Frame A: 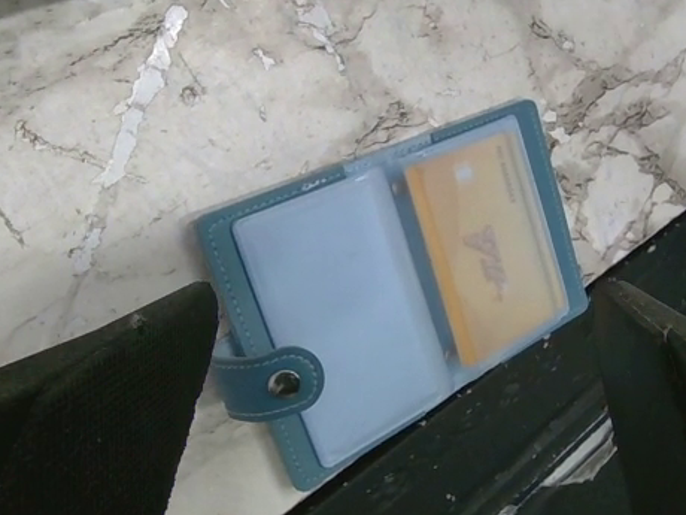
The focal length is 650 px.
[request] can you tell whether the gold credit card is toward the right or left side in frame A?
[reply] Right
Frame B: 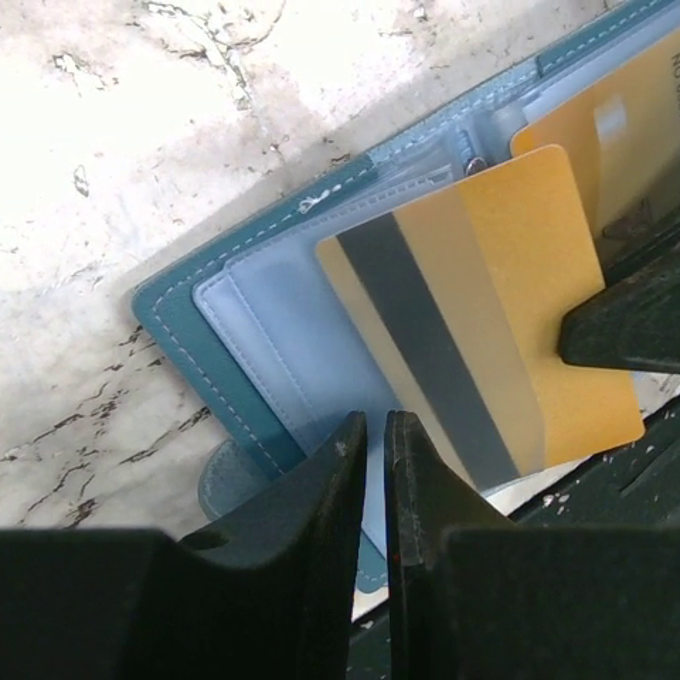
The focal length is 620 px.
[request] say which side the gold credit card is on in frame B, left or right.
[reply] Right
